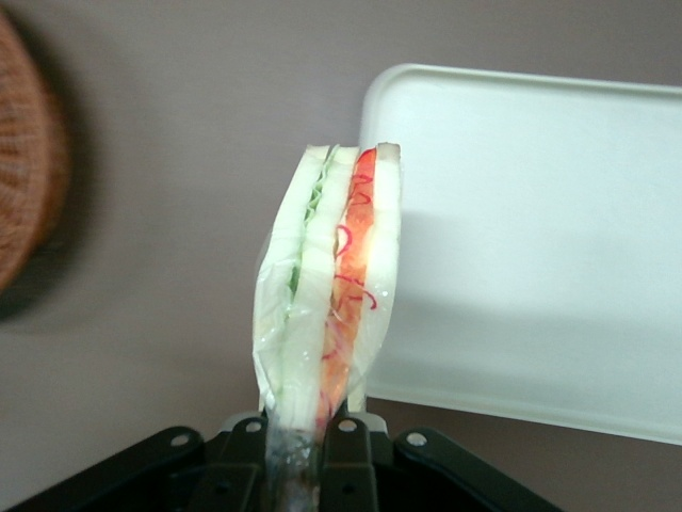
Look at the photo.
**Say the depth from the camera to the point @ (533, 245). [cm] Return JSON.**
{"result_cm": 32.0}

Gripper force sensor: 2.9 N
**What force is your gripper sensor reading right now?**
The gripper force sensor reads 2.9 N.

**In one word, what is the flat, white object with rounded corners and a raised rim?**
Tray

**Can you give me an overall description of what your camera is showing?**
My black gripper is holding a sandwich in clear plastic wrapping, with green and orange-red fillings between white slices. A white tray lies to the right on a plain greyish surface. Part of a brown woven object shows at the left edge.

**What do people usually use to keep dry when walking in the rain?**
An umbrella or raincoat

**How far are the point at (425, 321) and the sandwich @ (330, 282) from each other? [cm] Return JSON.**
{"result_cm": 21.8}

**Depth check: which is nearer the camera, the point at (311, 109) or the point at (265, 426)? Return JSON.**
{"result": "point at (265, 426)"}

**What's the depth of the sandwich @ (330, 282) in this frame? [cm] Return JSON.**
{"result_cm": 13.5}

